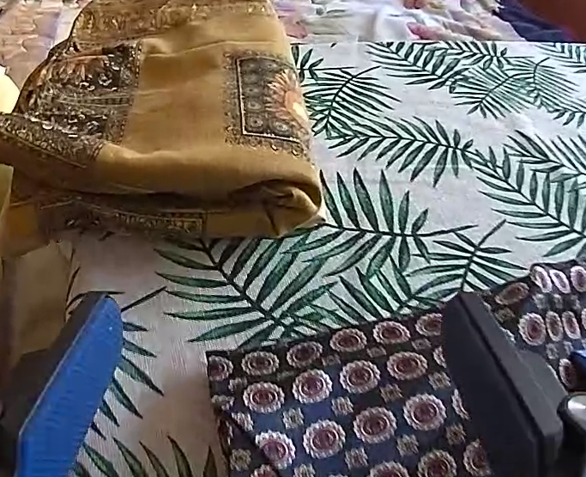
spatial distance the surface at (93, 375) to the surface at (218, 221) (millimetres): 167
pixel of the folded ochre cloth: (174, 107)
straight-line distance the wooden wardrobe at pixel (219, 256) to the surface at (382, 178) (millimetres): can't see any wooden wardrobe
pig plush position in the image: no pig plush visible
spatial distance the surface at (25, 143) to the surface at (142, 369) (millimetres): 113
